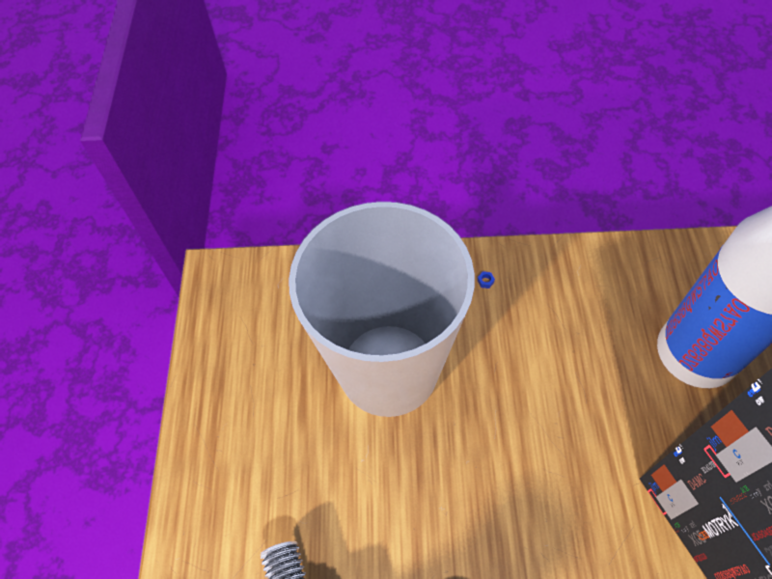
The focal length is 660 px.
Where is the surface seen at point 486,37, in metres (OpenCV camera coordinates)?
(0.288, -0.721, 1.891)

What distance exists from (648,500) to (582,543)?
0.046m

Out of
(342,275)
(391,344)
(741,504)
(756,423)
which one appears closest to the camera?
(756,423)

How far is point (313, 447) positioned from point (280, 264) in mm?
129

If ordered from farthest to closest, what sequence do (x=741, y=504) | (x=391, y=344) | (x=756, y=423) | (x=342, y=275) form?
(x=391, y=344), (x=342, y=275), (x=741, y=504), (x=756, y=423)

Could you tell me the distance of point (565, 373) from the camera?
40.3 cm

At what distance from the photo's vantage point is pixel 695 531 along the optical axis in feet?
1.094

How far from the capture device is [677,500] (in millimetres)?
337

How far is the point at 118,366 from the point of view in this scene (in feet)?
4.654

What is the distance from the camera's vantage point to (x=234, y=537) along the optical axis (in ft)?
1.187

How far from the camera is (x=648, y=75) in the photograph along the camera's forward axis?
70.58 inches

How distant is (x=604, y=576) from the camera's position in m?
0.346

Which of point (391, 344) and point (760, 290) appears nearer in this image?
point (760, 290)

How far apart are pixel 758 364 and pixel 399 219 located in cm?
24.3

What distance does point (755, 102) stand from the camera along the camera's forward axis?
173.1cm

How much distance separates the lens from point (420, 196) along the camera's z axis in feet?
5.304

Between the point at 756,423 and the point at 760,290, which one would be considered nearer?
the point at 756,423

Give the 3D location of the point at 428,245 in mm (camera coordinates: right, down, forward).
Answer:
(22, -23, 343)

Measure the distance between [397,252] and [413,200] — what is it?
1.270 m

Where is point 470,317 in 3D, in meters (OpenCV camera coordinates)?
(0.054, 0.018, 0.424)

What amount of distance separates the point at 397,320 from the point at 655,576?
19.8cm

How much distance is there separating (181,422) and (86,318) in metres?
1.214
